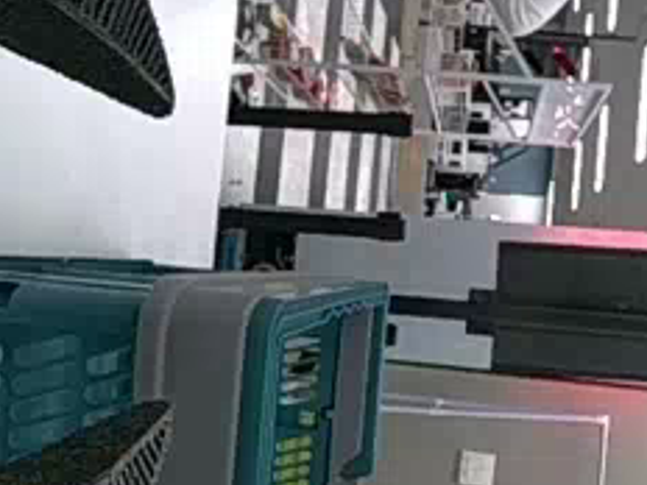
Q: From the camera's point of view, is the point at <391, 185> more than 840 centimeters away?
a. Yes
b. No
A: b. No
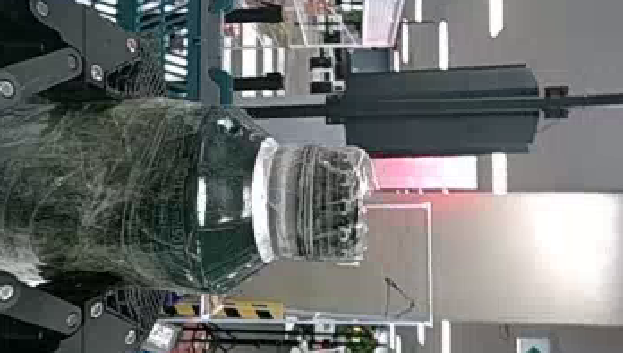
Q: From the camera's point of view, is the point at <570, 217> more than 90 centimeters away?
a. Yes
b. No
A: a. Yes
